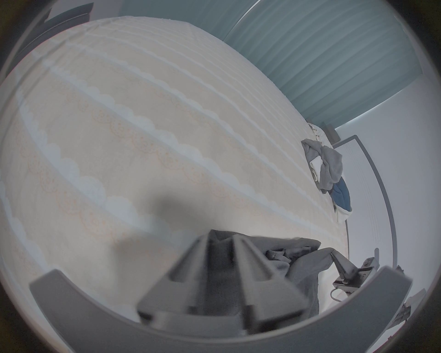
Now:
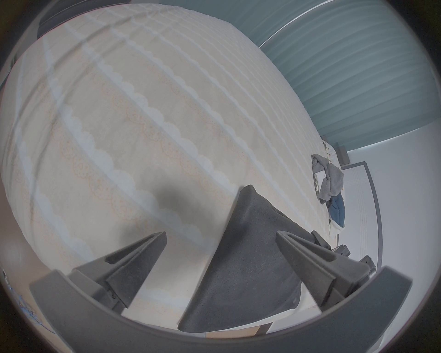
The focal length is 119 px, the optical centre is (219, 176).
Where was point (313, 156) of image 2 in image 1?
[303, 142]
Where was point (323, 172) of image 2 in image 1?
[318, 157]
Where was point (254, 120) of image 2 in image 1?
[212, 113]
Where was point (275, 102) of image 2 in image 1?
[245, 88]
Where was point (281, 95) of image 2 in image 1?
[253, 80]
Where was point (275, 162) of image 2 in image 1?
[254, 165]
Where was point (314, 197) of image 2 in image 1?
[315, 190]
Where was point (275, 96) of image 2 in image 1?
[245, 82]
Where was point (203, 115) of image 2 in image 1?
[117, 128]
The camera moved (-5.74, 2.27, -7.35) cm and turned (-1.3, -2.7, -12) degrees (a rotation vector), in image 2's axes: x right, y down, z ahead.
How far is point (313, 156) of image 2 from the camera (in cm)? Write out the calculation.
In image 1: (303, 142)
Lens distortion: too large to triangulate
Depth ≈ 48.7 cm
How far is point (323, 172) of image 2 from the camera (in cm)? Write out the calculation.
In image 1: (318, 157)
Lens distortion: too large to triangulate
Depth ≈ 42.6 cm
